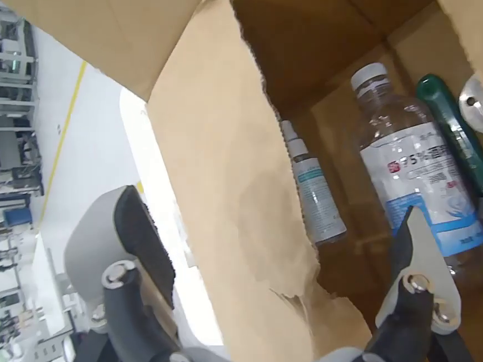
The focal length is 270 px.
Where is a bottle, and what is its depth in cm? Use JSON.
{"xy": [408, 162], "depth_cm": 18.7}
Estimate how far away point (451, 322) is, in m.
0.076
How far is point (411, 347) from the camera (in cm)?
6.7
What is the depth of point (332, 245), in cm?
30.2
